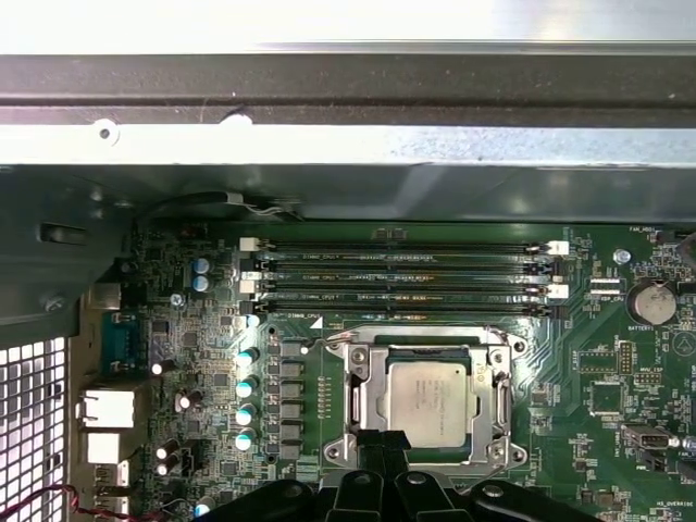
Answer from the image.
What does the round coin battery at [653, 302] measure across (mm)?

Approximately 24 mm.

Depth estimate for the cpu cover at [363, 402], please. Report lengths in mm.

Approximately 214 mm.

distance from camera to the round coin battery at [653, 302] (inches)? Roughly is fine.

Approximately 8 in.

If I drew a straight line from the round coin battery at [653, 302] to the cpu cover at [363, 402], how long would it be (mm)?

Approximately 152 mm.

